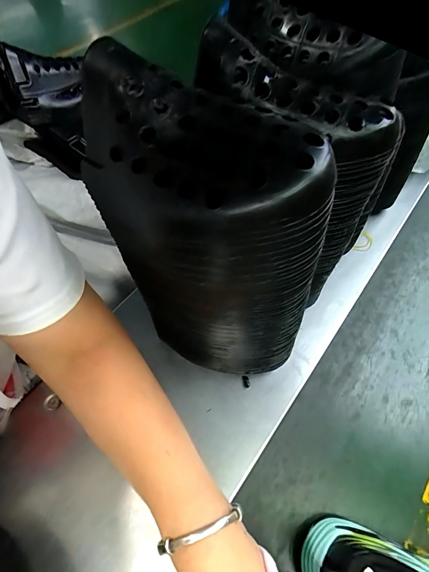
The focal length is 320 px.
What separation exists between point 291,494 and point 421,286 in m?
0.327

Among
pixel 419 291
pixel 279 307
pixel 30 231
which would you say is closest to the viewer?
pixel 30 231

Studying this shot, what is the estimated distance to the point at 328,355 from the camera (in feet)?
1.300

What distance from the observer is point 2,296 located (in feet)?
0.644

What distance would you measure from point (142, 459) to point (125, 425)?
2.6 cm

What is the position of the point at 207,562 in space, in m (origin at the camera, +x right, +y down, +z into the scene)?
(-0.004, 0.168, 0.193)

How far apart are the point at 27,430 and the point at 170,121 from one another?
1.192 feet

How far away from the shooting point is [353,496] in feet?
1.099

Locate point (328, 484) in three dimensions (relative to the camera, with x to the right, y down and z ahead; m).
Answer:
(0.122, 0.212, 0.340)

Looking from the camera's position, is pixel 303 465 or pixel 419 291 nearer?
pixel 303 465

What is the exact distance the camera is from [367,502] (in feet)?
1.087

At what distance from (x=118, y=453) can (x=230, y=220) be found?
7.30 inches

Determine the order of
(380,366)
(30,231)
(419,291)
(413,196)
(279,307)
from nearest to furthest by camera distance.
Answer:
(30,231)
(279,307)
(380,366)
(419,291)
(413,196)

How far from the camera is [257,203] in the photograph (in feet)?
0.528

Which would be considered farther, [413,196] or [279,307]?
[413,196]

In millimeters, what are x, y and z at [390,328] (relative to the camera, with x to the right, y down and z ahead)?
(232, 56, 419)

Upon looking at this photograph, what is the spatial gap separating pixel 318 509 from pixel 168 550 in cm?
19.7

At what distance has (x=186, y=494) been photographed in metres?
0.212

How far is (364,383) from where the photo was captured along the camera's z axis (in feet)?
1.255

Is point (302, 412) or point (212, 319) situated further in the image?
point (302, 412)

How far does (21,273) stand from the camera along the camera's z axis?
19.7cm

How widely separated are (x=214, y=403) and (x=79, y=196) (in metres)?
0.376

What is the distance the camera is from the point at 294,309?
24.8 cm
